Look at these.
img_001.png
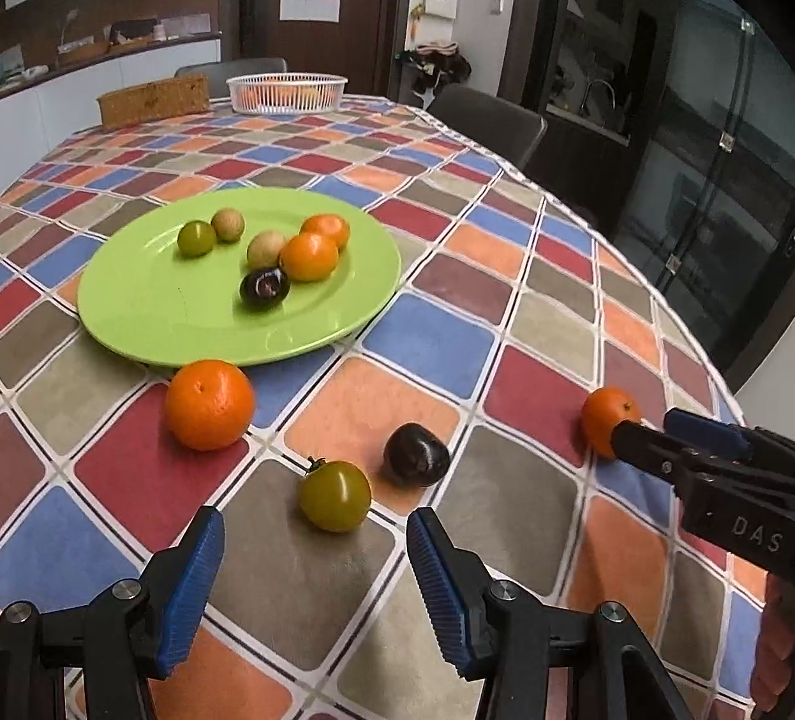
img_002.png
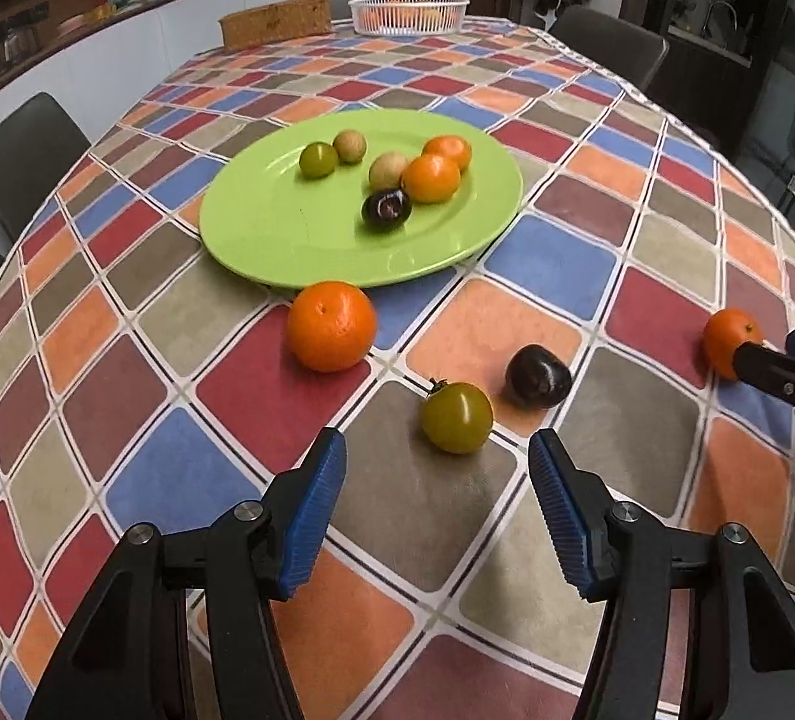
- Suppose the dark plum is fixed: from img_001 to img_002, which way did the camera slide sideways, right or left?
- left
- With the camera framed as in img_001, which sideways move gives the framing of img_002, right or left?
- left
